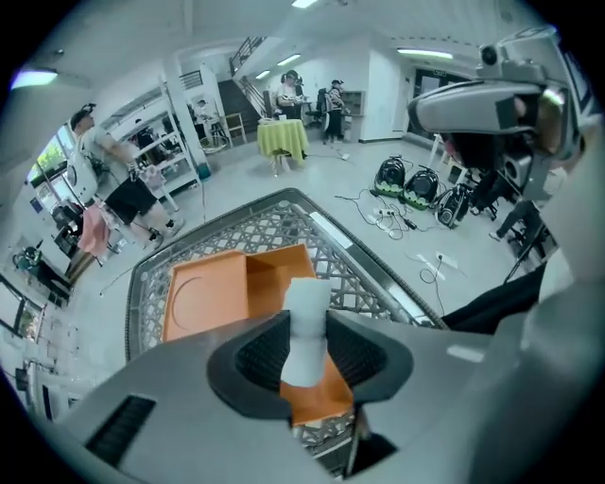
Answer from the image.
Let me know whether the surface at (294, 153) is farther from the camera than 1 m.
Yep

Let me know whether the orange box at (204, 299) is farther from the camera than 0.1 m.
Yep

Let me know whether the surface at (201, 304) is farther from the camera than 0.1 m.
Yep

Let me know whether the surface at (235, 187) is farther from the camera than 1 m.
Yep

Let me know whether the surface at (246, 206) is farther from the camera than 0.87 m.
Nope

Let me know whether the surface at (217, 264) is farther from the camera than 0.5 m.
Nope

